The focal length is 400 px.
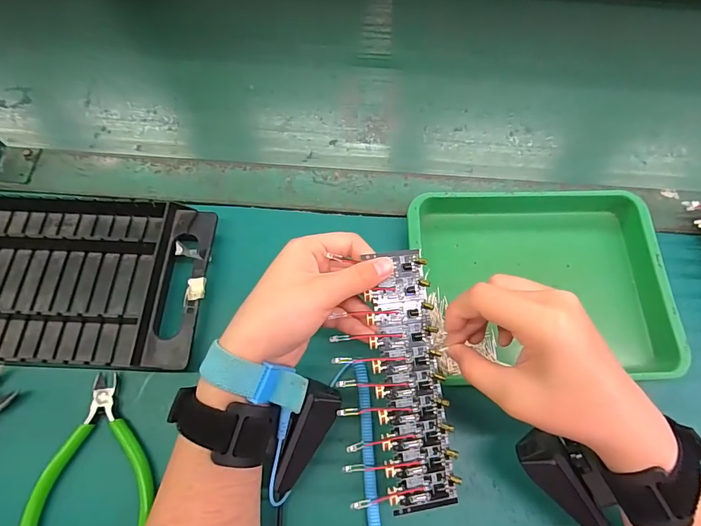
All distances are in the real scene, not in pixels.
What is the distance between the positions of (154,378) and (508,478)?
0.935 feet

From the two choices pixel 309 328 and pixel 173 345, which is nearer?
pixel 309 328

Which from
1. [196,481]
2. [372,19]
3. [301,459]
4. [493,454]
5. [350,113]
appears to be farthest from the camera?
[372,19]

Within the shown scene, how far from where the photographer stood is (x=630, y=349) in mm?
322

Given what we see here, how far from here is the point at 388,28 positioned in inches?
18.81

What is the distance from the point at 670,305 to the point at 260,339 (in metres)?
0.323

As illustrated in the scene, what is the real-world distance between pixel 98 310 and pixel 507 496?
35.4 cm

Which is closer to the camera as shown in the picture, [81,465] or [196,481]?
[196,481]

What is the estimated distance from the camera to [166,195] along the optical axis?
38.2cm

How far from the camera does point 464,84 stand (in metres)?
0.453

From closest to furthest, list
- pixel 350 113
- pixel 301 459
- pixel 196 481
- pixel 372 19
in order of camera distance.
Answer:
pixel 196 481 → pixel 301 459 → pixel 350 113 → pixel 372 19

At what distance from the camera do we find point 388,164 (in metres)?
0.409

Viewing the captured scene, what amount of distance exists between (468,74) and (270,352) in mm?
403

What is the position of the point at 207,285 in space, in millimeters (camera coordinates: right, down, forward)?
(-117, 18, 338)

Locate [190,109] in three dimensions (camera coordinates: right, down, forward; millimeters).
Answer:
(-168, -164, 437)

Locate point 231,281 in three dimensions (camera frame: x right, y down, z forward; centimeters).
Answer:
(-10.0, 1.5, 34.8)

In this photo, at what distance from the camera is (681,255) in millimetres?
346

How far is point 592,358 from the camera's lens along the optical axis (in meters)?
0.200

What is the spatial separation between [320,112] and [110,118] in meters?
0.215

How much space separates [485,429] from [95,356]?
12.28 inches

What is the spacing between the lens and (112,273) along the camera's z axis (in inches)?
14.02

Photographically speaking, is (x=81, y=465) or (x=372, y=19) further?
(x=372, y=19)

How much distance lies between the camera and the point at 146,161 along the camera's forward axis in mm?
397
